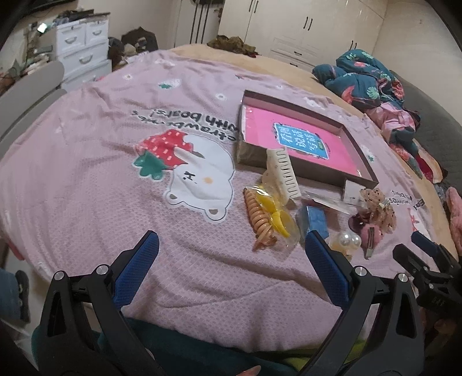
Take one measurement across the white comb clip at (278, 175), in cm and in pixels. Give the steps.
Physical size ~ 4.4 cm
Opposite edges: (262, 181), (293, 171)
Size in the image = sqrt((293 - 262)**2 + (181 - 171)**2) = 33 px
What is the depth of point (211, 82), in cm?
44.7
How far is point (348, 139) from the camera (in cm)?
39.7
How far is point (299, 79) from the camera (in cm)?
93.2
